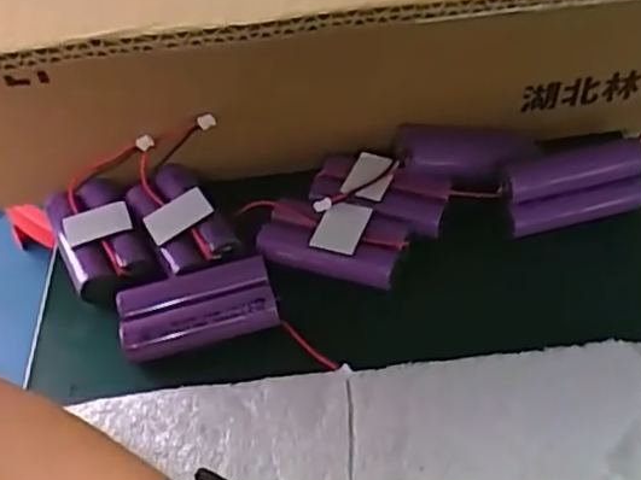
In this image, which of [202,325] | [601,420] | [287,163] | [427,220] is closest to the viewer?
[601,420]

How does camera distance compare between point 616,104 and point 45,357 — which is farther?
point 616,104

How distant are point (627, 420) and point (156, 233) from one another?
0.714 feet

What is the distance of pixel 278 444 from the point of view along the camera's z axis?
0.282 m

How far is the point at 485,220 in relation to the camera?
35.7 cm

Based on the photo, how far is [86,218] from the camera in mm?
364

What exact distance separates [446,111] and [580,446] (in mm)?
173

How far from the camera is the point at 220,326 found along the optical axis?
0.320 metres

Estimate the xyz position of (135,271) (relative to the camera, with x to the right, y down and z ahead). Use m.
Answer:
(-0.083, 0.014, 0.344)

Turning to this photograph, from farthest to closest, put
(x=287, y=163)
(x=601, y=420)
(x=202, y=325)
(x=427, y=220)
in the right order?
1. (x=287, y=163)
2. (x=427, y=220)
3. (x=202, y=325)
4. (x=601, y=420)

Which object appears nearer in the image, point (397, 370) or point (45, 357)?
point (397, 370)

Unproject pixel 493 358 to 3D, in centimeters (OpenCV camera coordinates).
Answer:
(6.9, 4.8, 30.2)

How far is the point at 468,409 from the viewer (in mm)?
288

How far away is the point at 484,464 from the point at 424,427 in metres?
0.026

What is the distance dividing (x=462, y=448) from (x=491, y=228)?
11.7 centimetres

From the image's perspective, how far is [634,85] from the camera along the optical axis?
37.7 centimetres

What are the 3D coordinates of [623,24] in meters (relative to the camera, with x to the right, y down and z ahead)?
(0.138, -0.098, 0.342)

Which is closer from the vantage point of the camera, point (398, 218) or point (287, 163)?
point (398, 218)

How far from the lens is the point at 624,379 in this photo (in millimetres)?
289

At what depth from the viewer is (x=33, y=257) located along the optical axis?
143.5 cm

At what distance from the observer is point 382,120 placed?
36.4cm

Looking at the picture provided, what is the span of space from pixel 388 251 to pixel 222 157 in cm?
10.4

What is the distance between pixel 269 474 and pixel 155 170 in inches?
6.95
